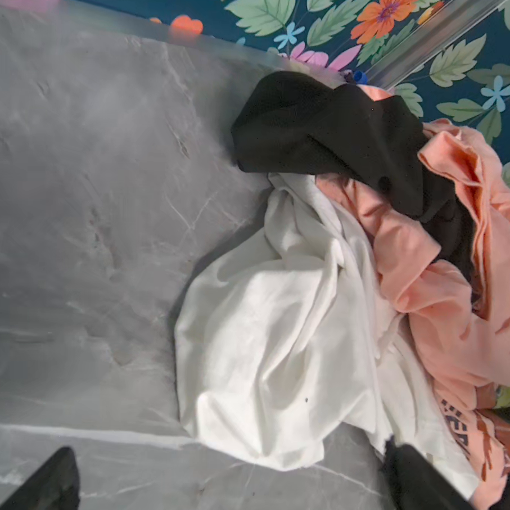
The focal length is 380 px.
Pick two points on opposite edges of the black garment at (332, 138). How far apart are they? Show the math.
True size ~ 15.5 cm
Edges: (249, 98), (459, 201)
Size in the image = sqrt((459 - 249)**2 + (201 - 98)**2) = 234 px
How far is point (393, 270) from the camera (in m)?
0.239
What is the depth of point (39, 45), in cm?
21.1
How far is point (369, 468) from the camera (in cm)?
26.0
